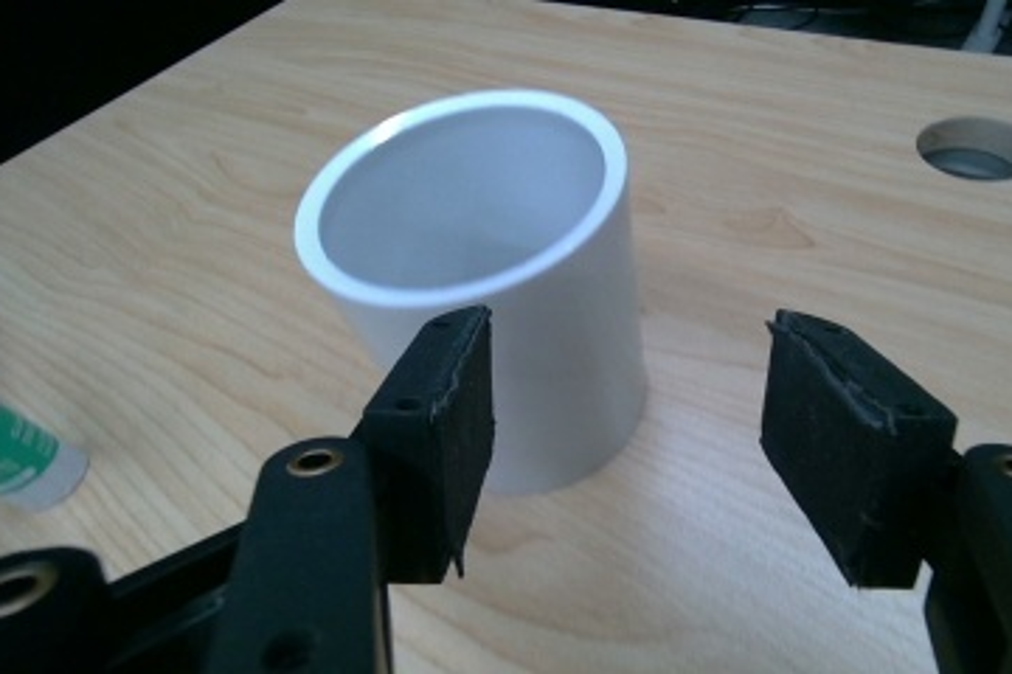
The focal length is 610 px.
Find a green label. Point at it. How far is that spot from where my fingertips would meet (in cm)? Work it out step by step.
Where the fingertips would meet: pixel (629, 372), depth ~ 11.2 cm
Green label: pixel (21, 445), depth ~ 21.3 cm
Ahead = object depth - fingertip depth = 21.3 - 11.2 = 10.1 cm
Right of the fingertips ~ -20.5 cm
Down from the fingertips ~ 3.2 cm
Straight-line distance = sqrt(ahead**2 + right**2 + down**2) = sqrt(10.1**2 + (-20.5)**2 + 3.2**2) = 23.1 cm
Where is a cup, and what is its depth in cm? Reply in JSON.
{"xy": [465, 212], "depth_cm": 20.1}
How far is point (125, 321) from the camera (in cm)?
29.1
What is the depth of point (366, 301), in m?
0.131
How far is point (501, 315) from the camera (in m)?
0.137
